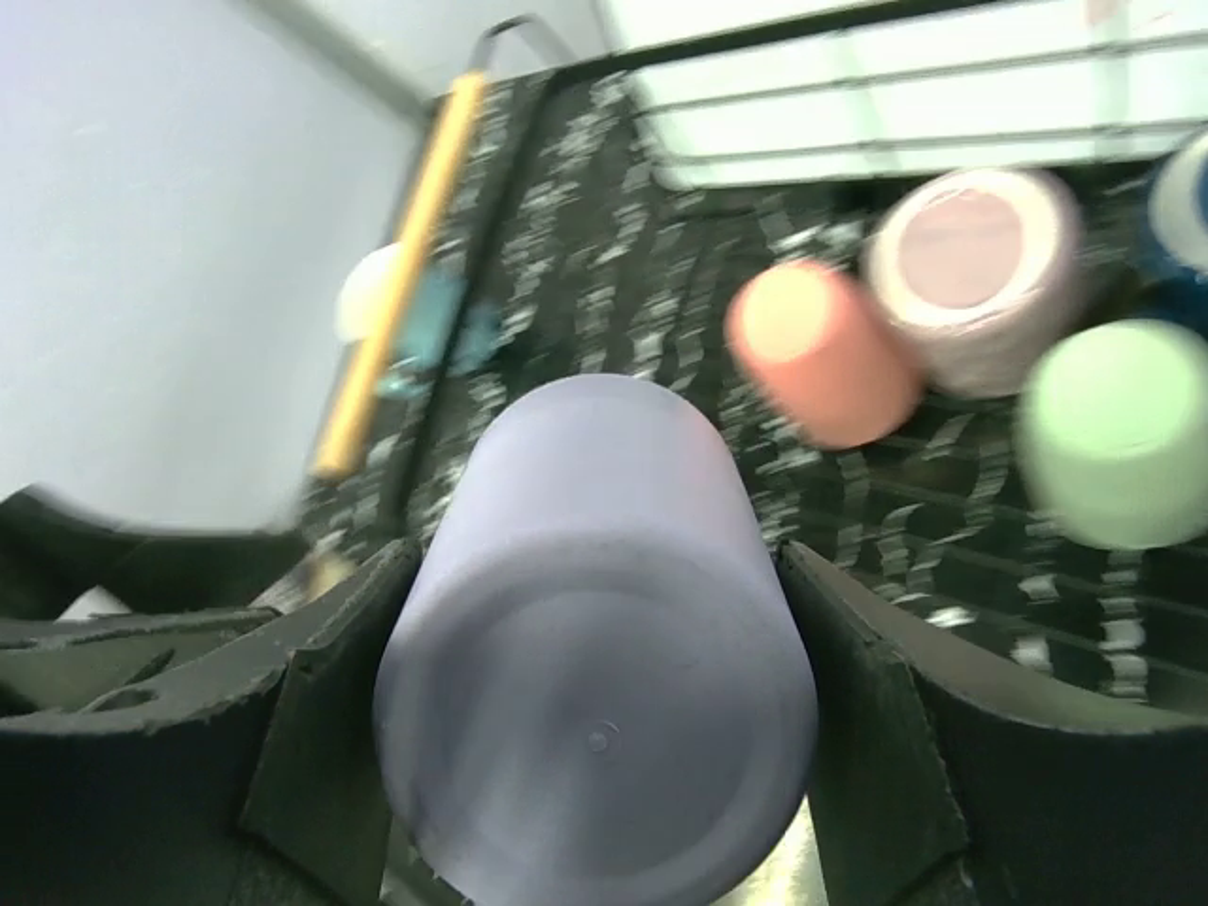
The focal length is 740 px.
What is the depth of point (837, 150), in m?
0.440
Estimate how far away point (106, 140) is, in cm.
63.3
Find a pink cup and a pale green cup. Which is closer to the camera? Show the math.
Pink cup: at (806, 338), depth ≈ 33.6 cm
Pale green cup: at (1114, 406), depth ≈ 24.0 cm
Compare the depths: 24.0 < 33.6
Closer to the camera: pale green cup
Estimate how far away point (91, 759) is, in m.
0.054
